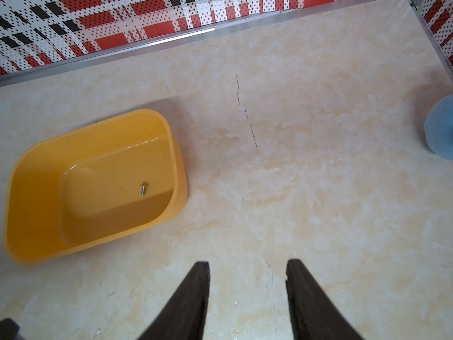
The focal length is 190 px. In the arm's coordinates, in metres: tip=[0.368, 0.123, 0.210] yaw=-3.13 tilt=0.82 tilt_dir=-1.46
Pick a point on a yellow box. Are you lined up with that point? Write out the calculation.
Yellow box: at (76, 203)
Spot straight below the gripper: (260, 254)
Error right in the picture: about -0.310 m
Error up in the picture: about 0.072 m
Picture right, in the arm's axes = (cos(yaw), sin(yaw)) = (cos(-3.13), sin(-3.13)) = (-1.000, -0.012)
Picture up, in the arm's axes = (-sin(yaw), cos(yaw)) = (0.012, -1.000)
Move = error right * picture right + error up * picture up = -0.310 * (-1.000, -0.012) + 0.072 * (0.012, -1.000) = (0.311, -0.068) m
Target = tip + move = (0.368, 0.123) + (0.311, -0.068) = (0.679, 0.055) m
Length of the move = sqrt(0.311^2 + (-0.068)^2) = 0.318 m
Lined up (within 0.02 m)? 0.318 >= 0.02, so no
